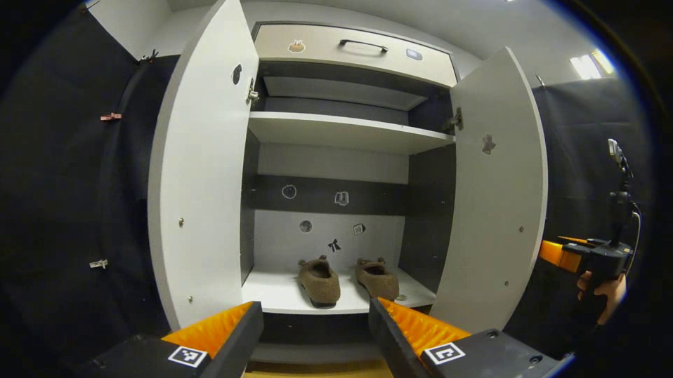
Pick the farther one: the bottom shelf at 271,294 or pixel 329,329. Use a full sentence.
Between the bottom shelf at 271,294 and pixel 329,329, the one lying at greater depth is pixel 329,329.
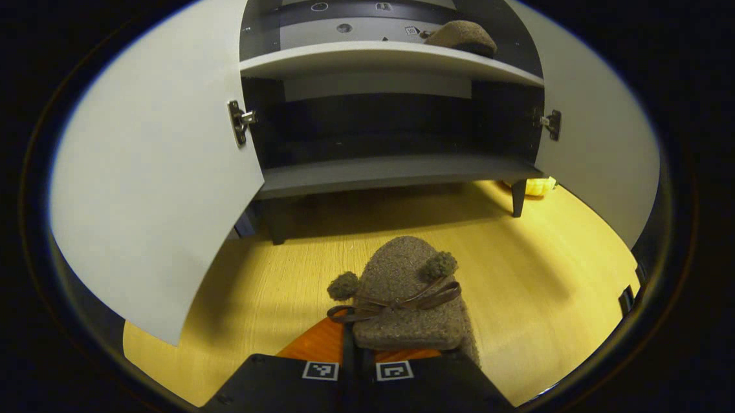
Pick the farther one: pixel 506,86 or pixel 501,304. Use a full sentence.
Between pixel 506,86 and pixel 501,304, the one lying at greater depth is pixel 506,86.
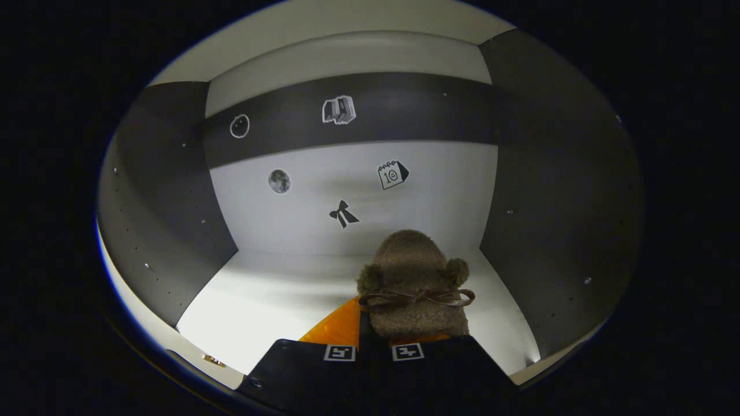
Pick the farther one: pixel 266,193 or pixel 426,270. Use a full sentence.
Between pixel 266,193 and pixel 426,270, the one lying at greater depth is pixel 266,193.
